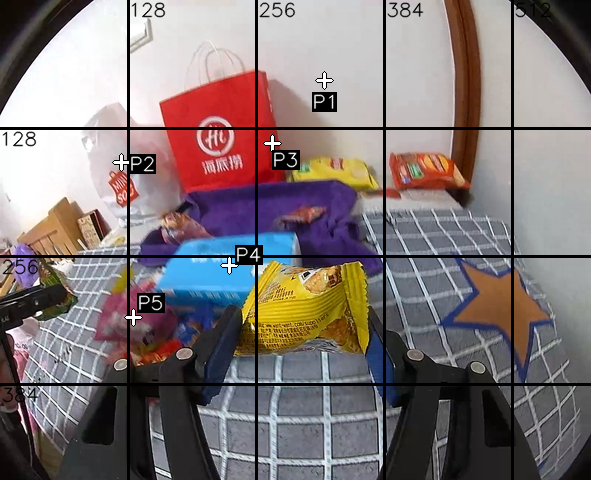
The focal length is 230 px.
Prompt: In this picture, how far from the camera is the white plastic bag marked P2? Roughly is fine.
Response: 37 cm

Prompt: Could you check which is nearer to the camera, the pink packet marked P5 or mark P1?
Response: the pink packet marked P5

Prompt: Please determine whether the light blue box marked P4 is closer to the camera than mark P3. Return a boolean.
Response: true

